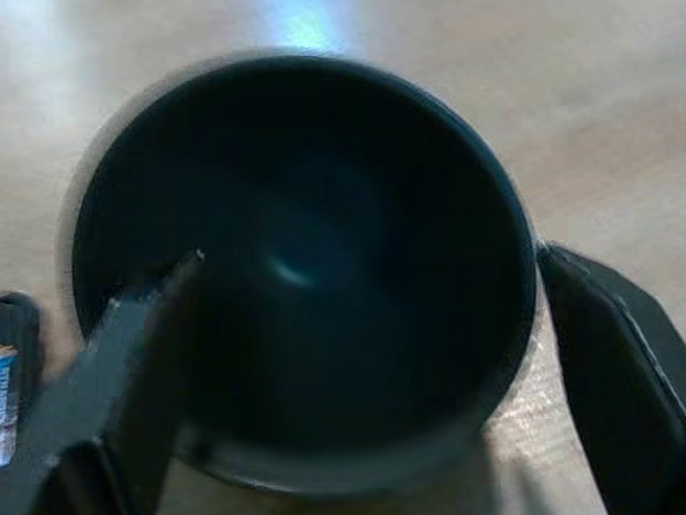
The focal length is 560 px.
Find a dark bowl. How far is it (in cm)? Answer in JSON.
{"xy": [357, 222], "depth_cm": 13.8}
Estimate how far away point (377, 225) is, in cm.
13.6
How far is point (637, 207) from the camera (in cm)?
17.7
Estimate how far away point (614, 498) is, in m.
0.08
